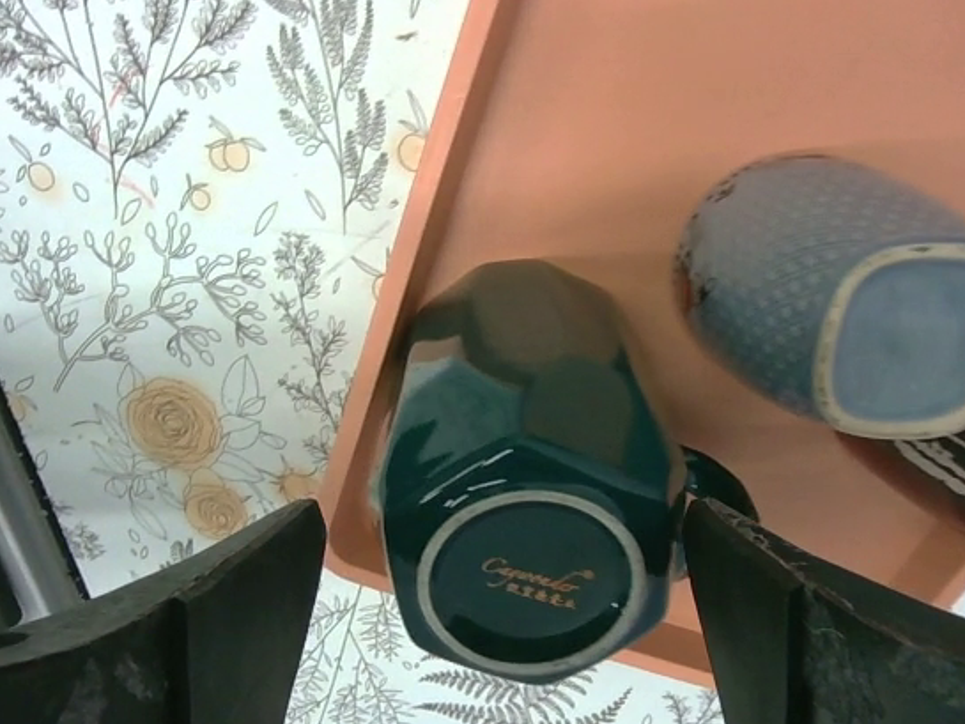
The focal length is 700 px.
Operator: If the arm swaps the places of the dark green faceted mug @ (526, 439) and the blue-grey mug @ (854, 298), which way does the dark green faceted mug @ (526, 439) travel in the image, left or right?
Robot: Right.
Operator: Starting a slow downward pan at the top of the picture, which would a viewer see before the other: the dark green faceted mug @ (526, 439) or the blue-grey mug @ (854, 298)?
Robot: The blue-grey mug.
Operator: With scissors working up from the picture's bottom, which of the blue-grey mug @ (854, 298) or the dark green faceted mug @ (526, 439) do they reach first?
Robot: The dark green faceted mug.
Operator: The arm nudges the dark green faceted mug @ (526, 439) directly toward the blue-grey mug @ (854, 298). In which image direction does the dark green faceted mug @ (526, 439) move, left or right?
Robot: Right.
